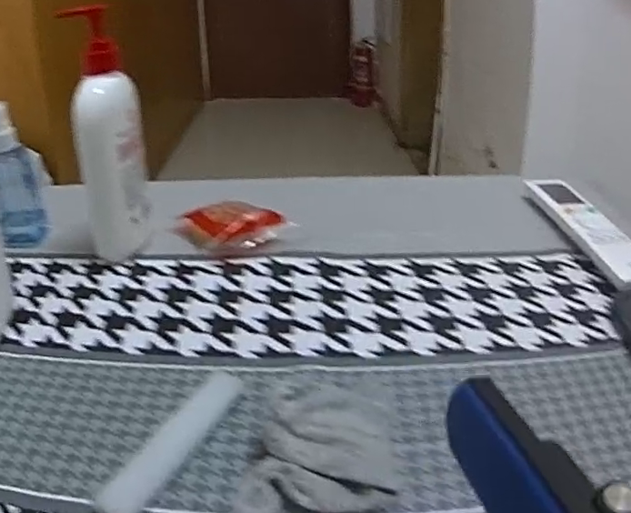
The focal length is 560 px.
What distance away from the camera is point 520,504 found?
3.28 inches

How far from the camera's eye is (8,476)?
234 mm

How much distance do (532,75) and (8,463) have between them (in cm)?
132.7

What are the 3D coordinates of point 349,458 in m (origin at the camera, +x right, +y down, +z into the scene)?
(0.017, 0.086, 0.227)

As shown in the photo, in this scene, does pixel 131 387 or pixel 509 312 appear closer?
pixel 131 387

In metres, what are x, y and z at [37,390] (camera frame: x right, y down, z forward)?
(-0.159, 0.082, 0.291)

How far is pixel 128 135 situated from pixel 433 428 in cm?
29.5

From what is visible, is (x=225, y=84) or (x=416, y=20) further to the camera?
(x=225, y=84)

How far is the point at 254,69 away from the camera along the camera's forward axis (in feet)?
12.280

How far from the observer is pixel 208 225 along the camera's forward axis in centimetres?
44.0

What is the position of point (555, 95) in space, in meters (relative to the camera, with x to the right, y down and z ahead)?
(0.614, -0.383, 1.260)

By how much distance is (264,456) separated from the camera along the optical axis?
0.264m

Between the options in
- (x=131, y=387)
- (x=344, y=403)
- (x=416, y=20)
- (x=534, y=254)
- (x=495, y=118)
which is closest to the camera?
(x=344, y=403)

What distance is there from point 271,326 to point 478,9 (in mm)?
1548

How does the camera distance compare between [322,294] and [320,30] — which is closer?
[322,294]

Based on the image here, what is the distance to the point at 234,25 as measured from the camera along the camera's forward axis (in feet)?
11.771

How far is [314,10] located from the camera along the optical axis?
355.9cm

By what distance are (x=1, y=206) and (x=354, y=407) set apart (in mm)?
353

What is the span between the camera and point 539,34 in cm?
119.1

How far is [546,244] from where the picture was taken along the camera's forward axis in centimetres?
45.2

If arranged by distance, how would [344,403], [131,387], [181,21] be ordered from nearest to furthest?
[344,403]
[131,387]
[181,21]

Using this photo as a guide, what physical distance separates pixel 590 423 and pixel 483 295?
134 millimetres

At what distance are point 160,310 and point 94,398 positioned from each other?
0.298 ft
